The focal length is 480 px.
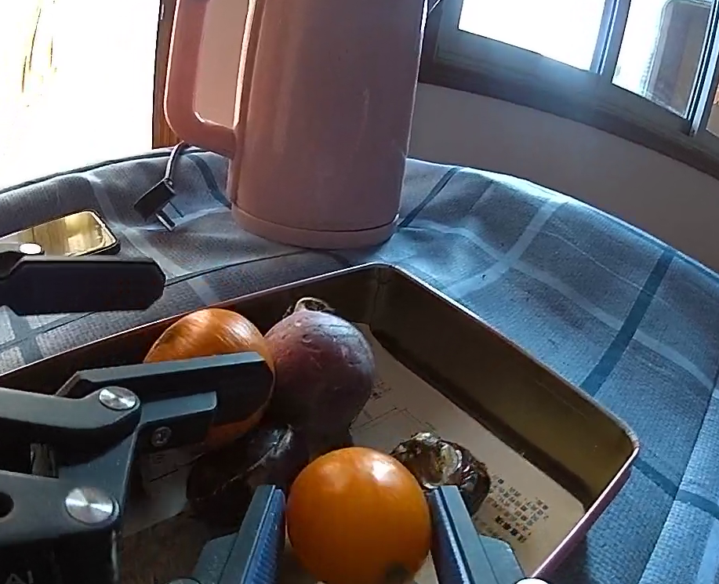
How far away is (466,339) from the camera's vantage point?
212mm

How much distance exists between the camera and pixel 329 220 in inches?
13.75

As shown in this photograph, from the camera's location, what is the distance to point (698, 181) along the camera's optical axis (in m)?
1.423

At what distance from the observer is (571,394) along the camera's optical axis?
0.171 meters

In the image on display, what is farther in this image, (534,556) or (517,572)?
(534,556)

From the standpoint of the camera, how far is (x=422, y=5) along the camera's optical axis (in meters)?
0.308

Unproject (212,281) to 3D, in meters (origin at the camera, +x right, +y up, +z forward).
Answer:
(-0.085, 0.008, 0.274)

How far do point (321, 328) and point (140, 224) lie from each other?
0.814ft

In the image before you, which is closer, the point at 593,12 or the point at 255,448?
the point at 255,448

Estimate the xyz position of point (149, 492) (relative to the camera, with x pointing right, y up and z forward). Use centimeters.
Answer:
(-7.6, -7.0, 15.1)

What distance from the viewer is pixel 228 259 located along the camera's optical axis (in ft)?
1.015

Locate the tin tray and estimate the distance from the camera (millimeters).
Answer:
(611, 438), 158 millimeters

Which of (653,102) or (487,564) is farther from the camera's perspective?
(653,102)

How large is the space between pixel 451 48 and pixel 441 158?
0.288 m

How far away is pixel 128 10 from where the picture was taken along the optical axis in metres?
0.828

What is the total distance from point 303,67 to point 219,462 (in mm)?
270

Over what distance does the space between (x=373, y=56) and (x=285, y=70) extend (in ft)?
0.202

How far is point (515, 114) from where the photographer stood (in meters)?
1.149
